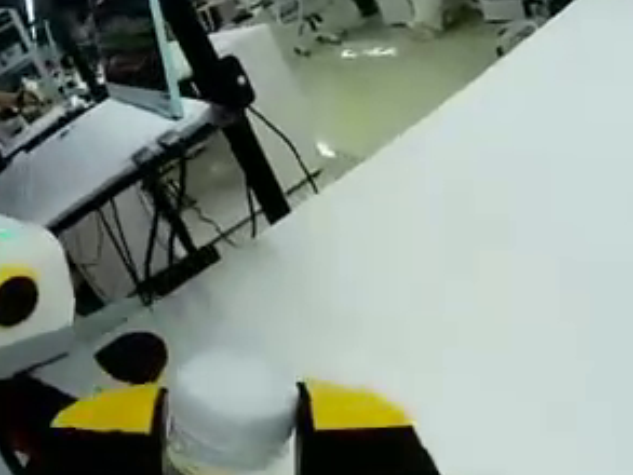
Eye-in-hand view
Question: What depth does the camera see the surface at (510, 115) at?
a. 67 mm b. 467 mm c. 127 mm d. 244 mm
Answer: b

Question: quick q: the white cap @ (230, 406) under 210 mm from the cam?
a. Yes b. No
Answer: a

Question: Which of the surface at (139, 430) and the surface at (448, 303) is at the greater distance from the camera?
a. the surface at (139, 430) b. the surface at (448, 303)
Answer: b

